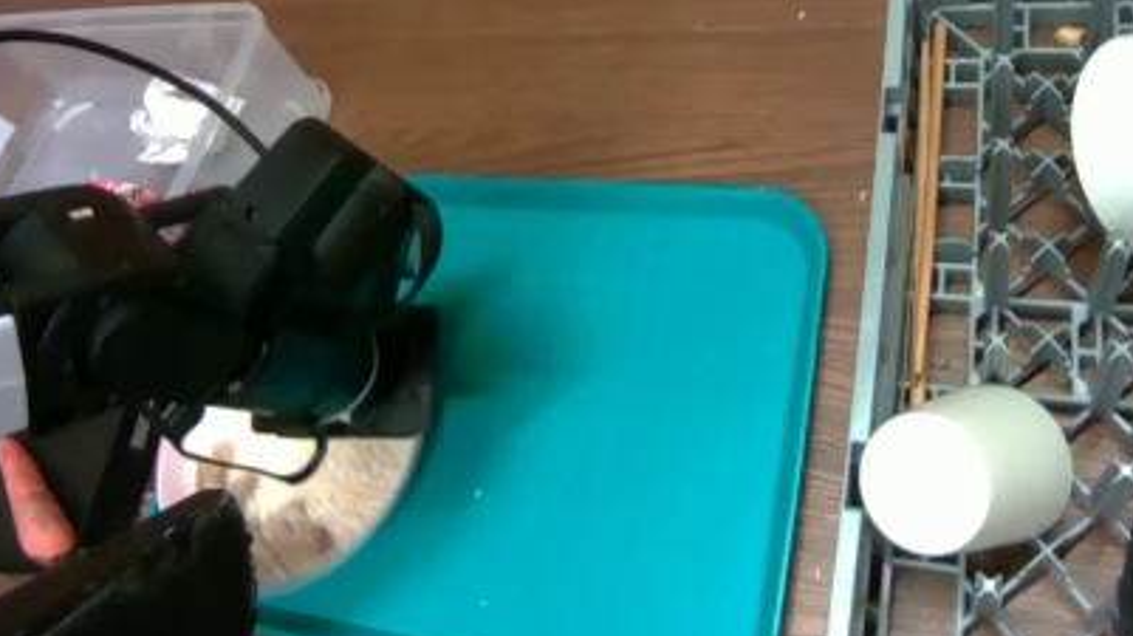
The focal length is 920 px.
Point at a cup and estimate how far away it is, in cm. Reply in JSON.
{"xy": [964, 479], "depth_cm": 36.8}
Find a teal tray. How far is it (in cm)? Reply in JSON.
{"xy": [563, 580], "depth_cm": 50.6}
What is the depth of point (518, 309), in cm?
59.8
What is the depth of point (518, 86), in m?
0.698
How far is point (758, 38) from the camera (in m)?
0.659
